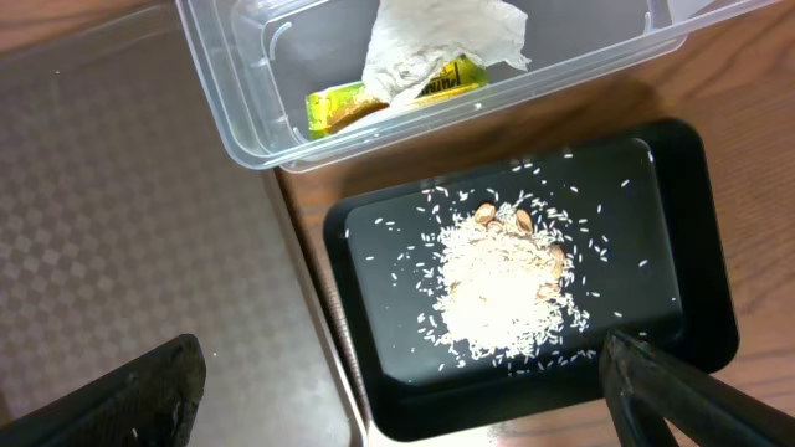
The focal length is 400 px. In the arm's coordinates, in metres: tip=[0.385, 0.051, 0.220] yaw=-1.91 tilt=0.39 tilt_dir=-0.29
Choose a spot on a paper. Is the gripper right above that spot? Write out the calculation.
Paper: pixel (429, 31)
Where the gripper would land: (400, 253)
Offset right in the image ≈ 0.019 m
Offset up in the image ≈ 0.163 m
Image right, in the arm's axes = (cos(yaw), sin(yaw)) = (cos(-1.91), sin(-1.91)) = (-0.333, -0.943)
Image up, in the arm's axes = (-sin(yaw), cos(yaw)) = (0.943, -0.333)
Move = offset right × image right + offset up × image up = 0.019 × (-0.333, -0.943) + 0.163 × (0.943, -0.333) = (0.147, -0.072) m
Goal = tip + move = (0.385, 0.051) + (0.147, -0.072) = (0.532, -0.021) m
Distance to move = √(0.147² + (-0.072)²) = 0.164 m
Lined up (within 0.02 m)? 0.164 ≥ 0.02, so no
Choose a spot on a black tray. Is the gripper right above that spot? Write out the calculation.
Black tray: pixel (668, 297)
Where the gripper would land: (400, 253)
Offset right in the image ≈ 0.219 m
Offset up in the image ≈ -0.034 m
Image right, in the arm's axes = (cos(yaw), sin(yaw)) = (cos(-1.91), sin(-1.91)) = (-0.333, -0.943)
Image up, in the arm's axes = (-sin(yaw), cos(yaw)) = (0.943, -0.333)
Move = offset right × image right + offset up × image up = 0.219 × (-0.333, -0.943) + (-0.034) × (0.943, -0.333) = (-0.105, -0.195) m
Goal = tip + move = (0.385, 0.051) + (-0.105, -0.195) = (0.280, -0.144) m
Distance to move = √((-0.105)² + (-0.195)²) = 0.221 m
Lined up (within 0.02 m)? 0.221 ≥ 0.02, so no
